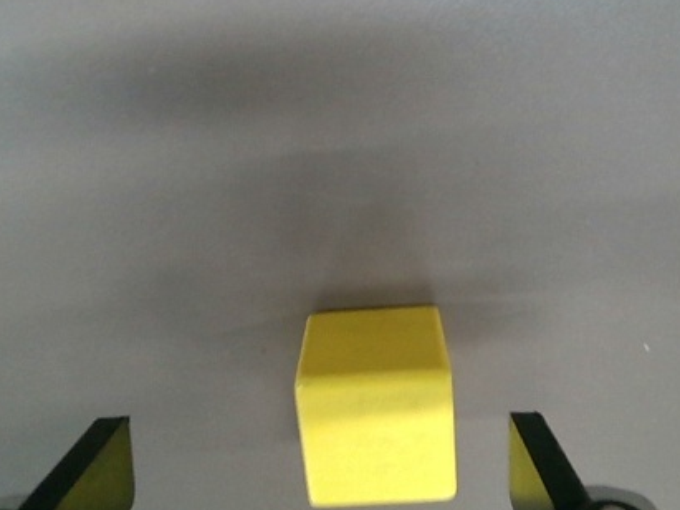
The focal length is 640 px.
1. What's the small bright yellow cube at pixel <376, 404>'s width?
In reality, the small bright yellow cube at pixel <376, 404> is 2 inches wide.
